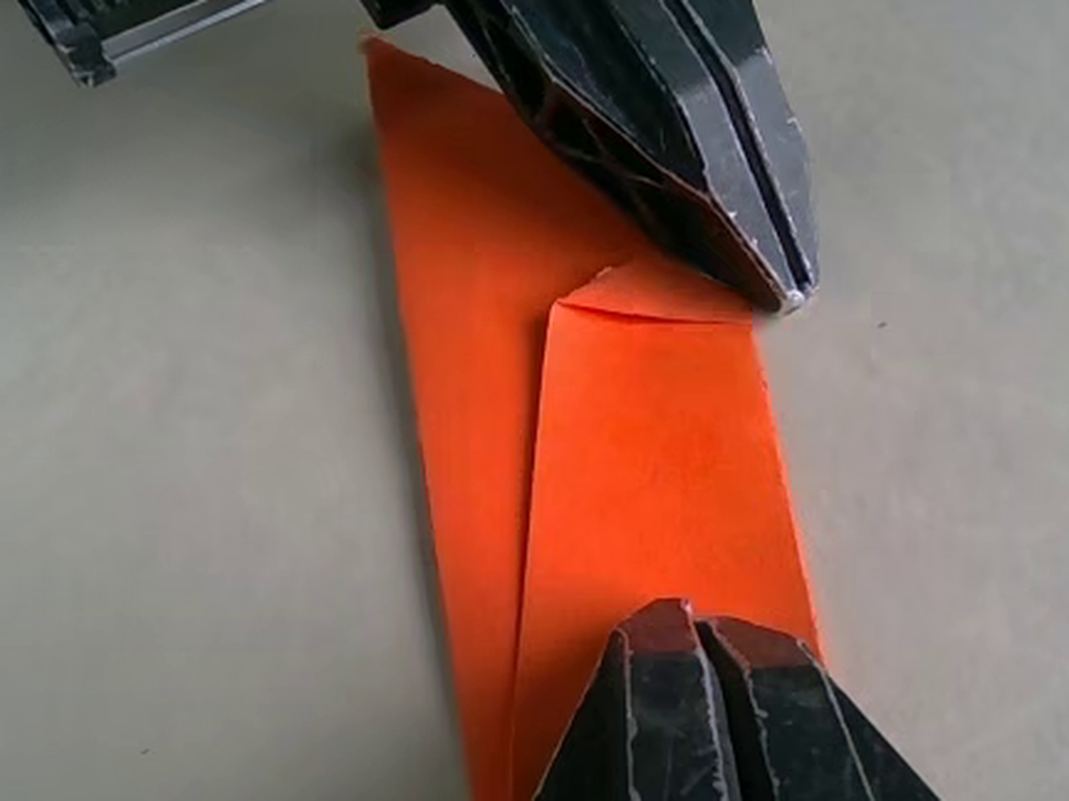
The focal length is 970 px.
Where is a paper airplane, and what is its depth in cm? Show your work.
Location: (634, 466)
Edges: (426, 508), (781, 455)
Apparent span = sqrt((781 - 426)^2 + (508 - 455)^2) = 359 px
True span: about 4.5 cm
Distance from the camera = focal length * true span / apparent span = 970 * 4.5 / 359 = 12.2 cm
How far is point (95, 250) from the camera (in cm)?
14.8
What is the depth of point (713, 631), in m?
0.10
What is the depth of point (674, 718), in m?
0.07
